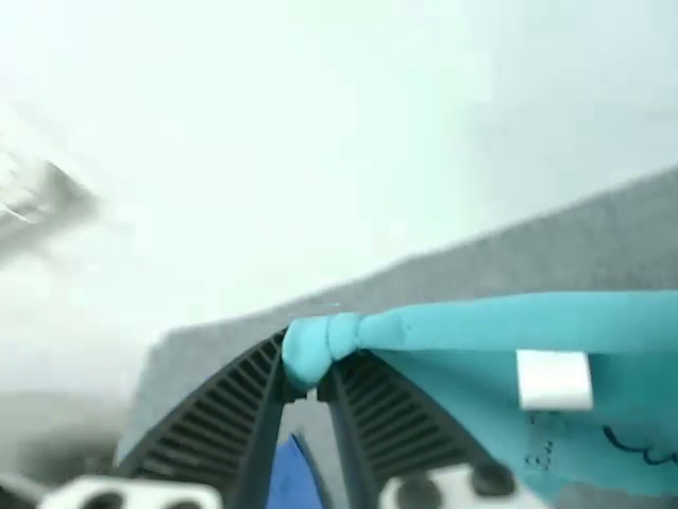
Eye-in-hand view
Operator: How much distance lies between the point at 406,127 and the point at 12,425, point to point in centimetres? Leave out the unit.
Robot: 80.2
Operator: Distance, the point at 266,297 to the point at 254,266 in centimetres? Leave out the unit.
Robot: 5.6
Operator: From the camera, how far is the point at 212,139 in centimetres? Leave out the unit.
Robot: 43.0
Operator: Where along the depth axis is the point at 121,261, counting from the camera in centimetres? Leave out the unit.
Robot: 54.4
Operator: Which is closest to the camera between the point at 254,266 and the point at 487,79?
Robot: point at 487,79
